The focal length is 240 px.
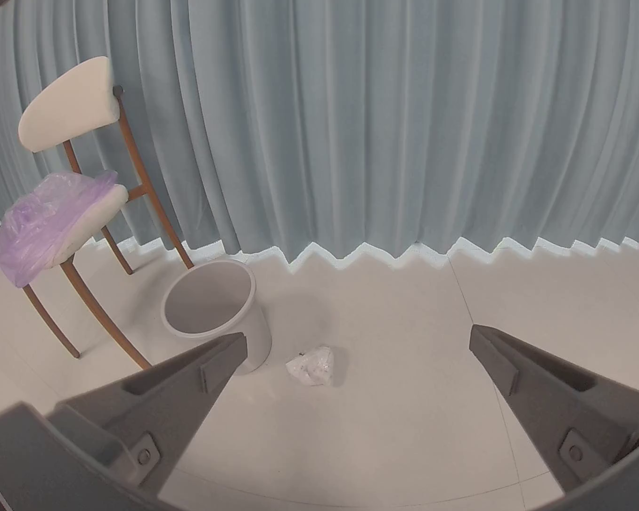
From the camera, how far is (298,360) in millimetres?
593

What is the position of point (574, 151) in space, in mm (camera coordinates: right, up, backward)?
(803, 301, -459)

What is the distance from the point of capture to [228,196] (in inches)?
31.58

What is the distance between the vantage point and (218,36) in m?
0.486

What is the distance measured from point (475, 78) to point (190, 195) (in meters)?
0.987

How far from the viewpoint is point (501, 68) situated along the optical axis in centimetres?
39.9

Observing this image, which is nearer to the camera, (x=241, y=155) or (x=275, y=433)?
(x=275, y=433)

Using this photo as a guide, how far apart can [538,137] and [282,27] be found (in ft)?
2.606

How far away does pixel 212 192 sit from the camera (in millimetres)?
783

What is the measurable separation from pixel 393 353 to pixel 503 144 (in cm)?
67.3

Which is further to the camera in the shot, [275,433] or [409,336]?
[409,336]

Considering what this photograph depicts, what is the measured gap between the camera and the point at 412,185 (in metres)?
0.669

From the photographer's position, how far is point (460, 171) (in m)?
0.590

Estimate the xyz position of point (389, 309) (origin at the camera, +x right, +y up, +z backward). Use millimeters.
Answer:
(204, -164, -705)

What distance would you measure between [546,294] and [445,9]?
3.007ft

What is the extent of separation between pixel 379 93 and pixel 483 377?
792 mm

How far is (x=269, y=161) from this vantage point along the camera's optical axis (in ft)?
2.159

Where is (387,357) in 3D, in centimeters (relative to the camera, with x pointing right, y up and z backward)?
(16.8, -26.8, -60.2)

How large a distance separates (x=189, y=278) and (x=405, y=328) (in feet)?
1.933

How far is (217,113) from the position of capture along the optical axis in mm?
613

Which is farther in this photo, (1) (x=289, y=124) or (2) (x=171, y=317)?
(1) (x=289, y=124)
